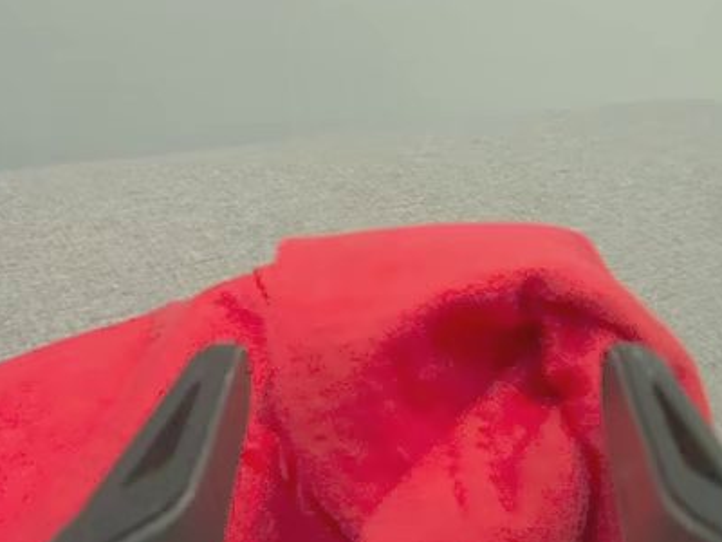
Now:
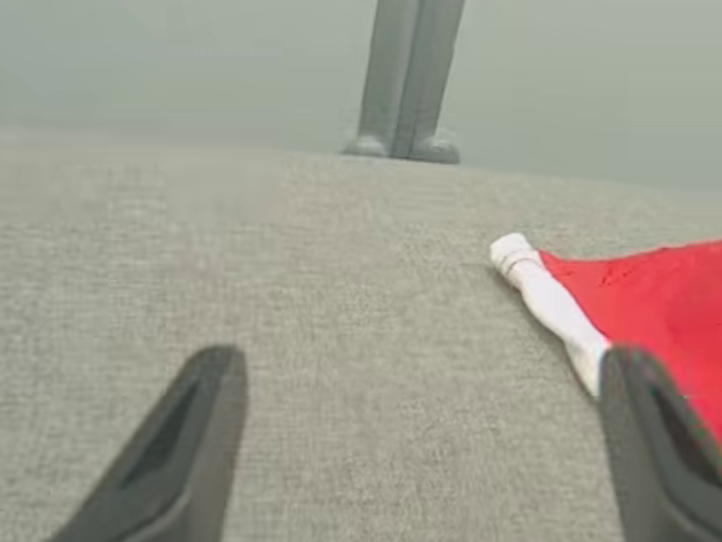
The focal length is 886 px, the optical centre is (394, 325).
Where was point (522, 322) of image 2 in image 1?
out of view
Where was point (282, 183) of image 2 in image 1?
out of view
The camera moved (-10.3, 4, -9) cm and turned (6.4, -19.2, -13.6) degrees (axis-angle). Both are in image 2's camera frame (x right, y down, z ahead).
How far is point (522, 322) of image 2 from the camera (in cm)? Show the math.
Same point in image 1: out of view, so can't triangulate
Depth by eye: about 30.3 cm
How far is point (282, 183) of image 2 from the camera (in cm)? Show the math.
Same point in image 1: out of view, so can't triangulate
Depth by eye: about 37.1 cm
